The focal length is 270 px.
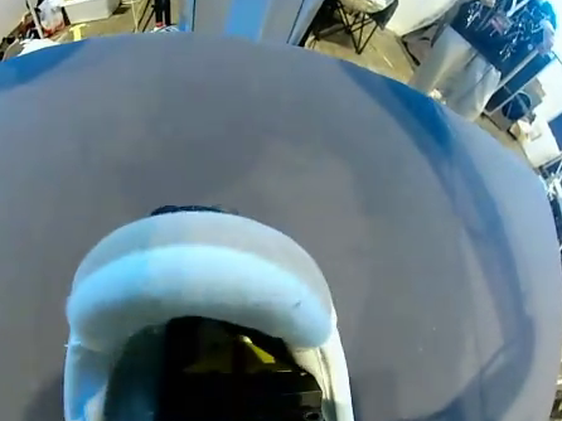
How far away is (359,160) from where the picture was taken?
210 millimetres

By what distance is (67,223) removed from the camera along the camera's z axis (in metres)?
0.127

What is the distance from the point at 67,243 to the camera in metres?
0.123

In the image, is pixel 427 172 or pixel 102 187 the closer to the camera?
pixel 102 187

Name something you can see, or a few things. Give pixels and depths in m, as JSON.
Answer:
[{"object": "padded heel collar", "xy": [199, 294], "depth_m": 0.061}]

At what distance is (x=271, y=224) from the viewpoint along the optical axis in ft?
0.541

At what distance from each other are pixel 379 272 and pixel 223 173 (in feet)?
0.418

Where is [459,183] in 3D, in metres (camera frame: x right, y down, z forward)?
(0.204, -0.036, 0.253)

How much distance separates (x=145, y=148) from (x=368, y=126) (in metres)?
0.189

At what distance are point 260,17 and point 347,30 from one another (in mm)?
1859

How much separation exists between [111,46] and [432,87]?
1712 millimetres

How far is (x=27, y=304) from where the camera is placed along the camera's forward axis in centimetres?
9.9

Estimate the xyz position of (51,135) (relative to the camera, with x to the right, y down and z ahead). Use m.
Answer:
(-0.171, -0.066, 0.142)

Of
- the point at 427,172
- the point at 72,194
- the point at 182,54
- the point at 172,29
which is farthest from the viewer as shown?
the point at 172,29

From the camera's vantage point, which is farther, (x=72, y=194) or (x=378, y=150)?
(x=378, y=150)

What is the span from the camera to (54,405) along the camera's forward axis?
8.2 cm

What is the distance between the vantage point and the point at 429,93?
1393mm

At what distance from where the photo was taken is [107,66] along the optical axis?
180 millimetres
